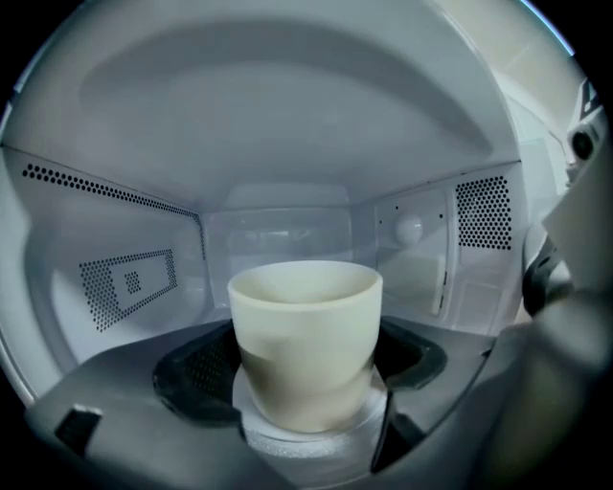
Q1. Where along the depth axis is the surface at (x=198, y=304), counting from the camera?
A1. 7.9 inches.

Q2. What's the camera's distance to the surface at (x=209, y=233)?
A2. 9.0 inches.

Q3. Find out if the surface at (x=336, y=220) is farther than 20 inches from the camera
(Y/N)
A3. N.

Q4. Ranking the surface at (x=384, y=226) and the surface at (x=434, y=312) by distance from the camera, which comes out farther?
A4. The surface at (x=384, y=226).

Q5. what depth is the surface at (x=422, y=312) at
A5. 5.3 inches.

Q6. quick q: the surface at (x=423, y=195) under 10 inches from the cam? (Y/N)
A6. Y.

